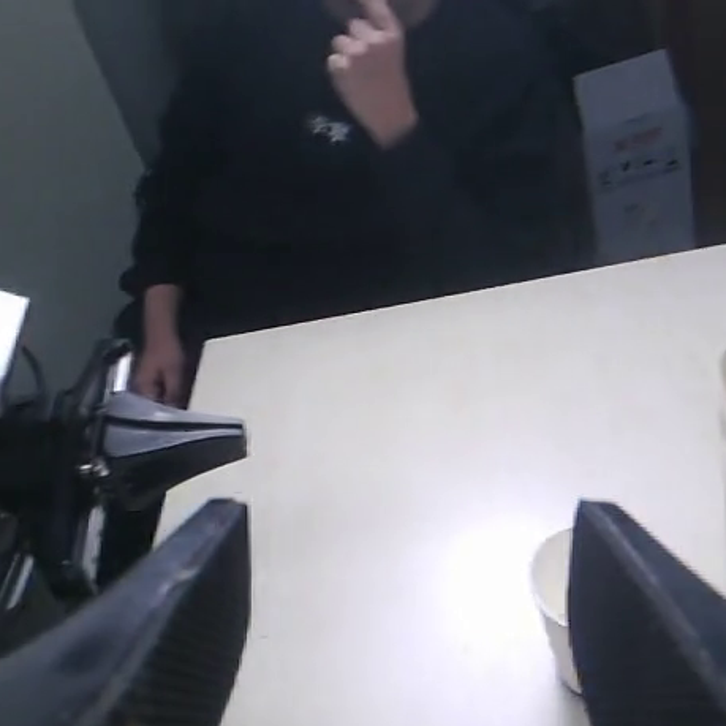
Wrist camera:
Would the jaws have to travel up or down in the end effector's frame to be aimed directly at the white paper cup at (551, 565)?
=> down
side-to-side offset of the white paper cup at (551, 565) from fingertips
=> right by 0.088 m
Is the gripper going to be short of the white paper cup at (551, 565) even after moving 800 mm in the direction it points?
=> no
